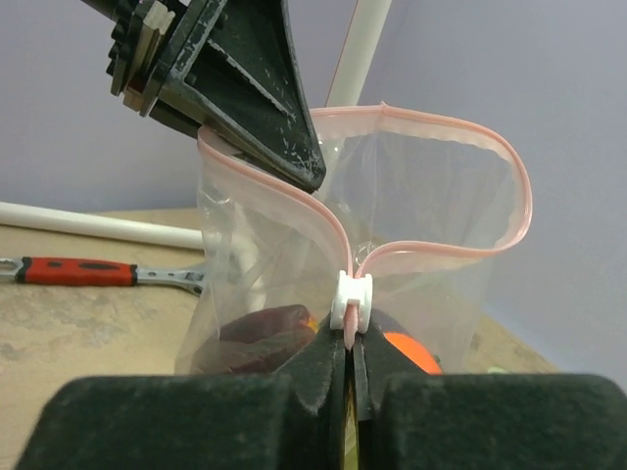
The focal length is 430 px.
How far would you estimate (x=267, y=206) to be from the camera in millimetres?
166

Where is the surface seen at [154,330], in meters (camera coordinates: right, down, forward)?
(-0.162, 0.098, 0.452)

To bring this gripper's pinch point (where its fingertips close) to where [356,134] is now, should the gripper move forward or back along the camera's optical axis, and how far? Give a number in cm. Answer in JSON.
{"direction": "forward", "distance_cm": 8.8}

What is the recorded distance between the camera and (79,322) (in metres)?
0.431

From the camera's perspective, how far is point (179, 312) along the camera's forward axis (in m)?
0.484

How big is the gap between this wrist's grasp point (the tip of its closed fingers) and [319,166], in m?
0.085

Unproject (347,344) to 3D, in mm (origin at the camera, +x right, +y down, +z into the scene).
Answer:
(9, 27, 106)

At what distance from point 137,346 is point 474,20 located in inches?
28.63

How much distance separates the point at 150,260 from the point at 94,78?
23.4 cm

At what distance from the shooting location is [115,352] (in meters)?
0.412

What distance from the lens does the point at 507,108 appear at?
2.281 feet

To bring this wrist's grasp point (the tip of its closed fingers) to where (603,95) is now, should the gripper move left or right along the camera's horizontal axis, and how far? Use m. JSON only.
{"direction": "right", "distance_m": 0.421}

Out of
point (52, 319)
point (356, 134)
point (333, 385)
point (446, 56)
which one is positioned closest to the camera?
point (333, 385)

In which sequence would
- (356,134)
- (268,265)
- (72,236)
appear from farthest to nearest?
1. (72,236)
2. (356,134)
3. (268,265)

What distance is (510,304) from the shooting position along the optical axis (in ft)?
2.342

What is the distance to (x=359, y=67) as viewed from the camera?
12.92 inches

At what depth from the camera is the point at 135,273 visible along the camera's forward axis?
1.640 feet

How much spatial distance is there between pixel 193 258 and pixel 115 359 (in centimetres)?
19.7

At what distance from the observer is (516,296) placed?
706 mm

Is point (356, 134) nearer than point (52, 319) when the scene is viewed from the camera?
Yes

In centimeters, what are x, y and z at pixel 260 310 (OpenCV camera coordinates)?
(-2.3, 3.4, 19.1)

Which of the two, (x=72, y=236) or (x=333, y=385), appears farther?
(x=72, y=236)

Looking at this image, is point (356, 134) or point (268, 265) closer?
point (268, 265)

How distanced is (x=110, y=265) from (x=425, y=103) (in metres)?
0.611

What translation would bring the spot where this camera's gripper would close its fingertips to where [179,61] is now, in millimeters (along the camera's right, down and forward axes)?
(-61, -91, 12)

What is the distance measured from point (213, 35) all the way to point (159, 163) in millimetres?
529

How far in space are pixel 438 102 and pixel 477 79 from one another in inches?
3.23
